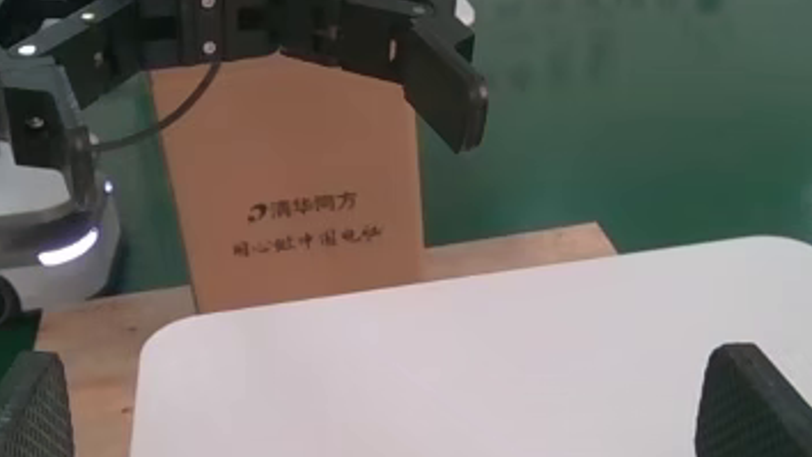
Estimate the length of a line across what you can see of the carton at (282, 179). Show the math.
Actual size ≈ 37.0 cm
Edge pixels: (173, 195), (418, 160)
Size in the image = √((418 − 173)² + (195 − 160)²) = 247 px
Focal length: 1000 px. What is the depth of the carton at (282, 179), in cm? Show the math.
Distance = focal length × actual size ÷ size in the image = 1000 × 37.0 ÷ 247 = 149.8 cm
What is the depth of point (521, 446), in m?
0.684
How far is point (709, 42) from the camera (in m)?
2.813
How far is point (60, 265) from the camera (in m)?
2.137
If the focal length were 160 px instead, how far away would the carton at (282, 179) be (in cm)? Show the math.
Distance = focal length × actual size ÷ size in the image = 160 × 37.0 ÷ 247 = 24.0 cm
